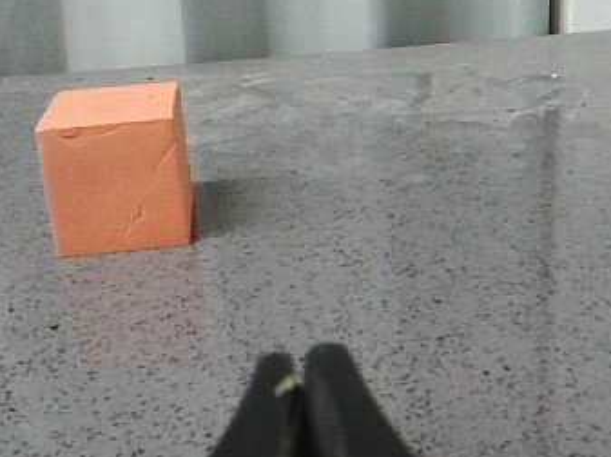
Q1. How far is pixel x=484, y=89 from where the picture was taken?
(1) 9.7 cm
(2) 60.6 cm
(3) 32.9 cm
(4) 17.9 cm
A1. 2

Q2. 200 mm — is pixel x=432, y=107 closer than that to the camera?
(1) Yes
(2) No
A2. 2

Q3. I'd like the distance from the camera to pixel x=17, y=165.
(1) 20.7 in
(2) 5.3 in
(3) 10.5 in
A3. 1

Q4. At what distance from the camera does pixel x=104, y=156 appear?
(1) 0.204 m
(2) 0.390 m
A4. 2

